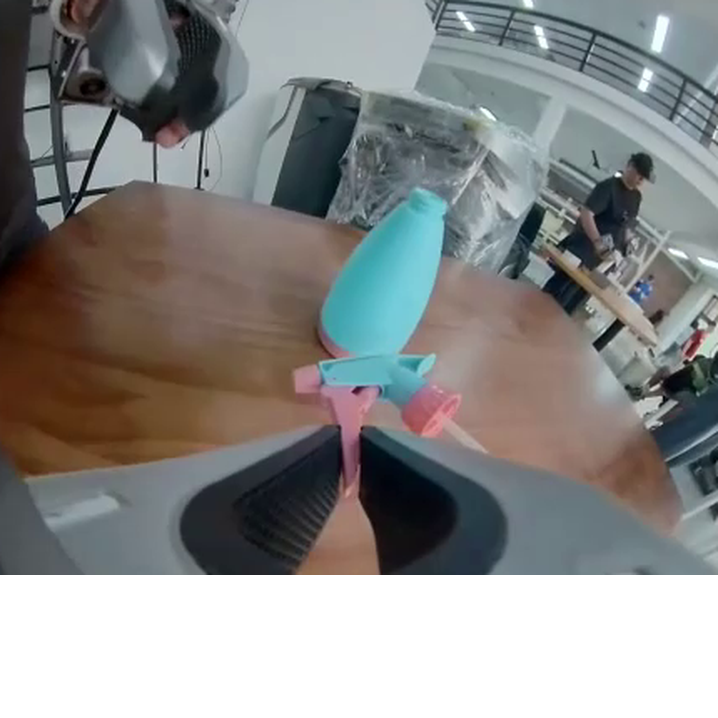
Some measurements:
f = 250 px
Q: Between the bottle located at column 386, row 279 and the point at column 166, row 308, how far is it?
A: 7.3 in.
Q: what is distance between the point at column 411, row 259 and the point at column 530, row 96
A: 178.3 in.
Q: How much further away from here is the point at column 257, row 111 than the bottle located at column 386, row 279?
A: 41.9 in.
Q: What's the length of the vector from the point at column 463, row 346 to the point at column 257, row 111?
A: 63.0 in.
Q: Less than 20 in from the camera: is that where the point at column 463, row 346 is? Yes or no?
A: Yes.
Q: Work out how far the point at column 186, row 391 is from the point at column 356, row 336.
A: 5.0 in.
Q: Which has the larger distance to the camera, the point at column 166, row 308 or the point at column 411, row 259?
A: The point at column 166, row 308.
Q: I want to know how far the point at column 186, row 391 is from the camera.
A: 5.5 in.
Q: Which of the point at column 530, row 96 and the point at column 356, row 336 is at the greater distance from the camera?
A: The point at column 530, row 96.
